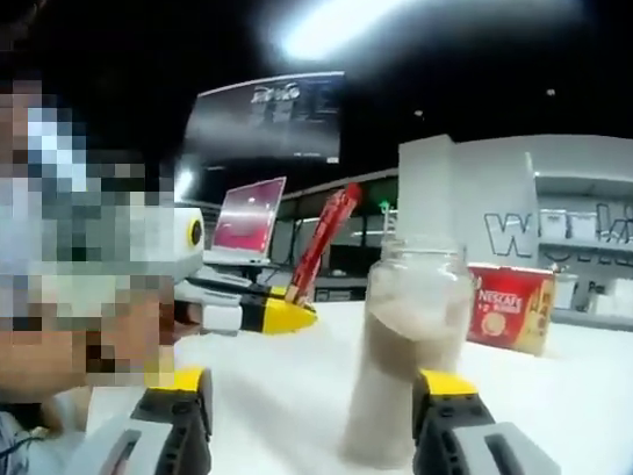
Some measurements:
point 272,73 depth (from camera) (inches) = 78
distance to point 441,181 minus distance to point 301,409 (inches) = 91
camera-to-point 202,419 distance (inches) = 3
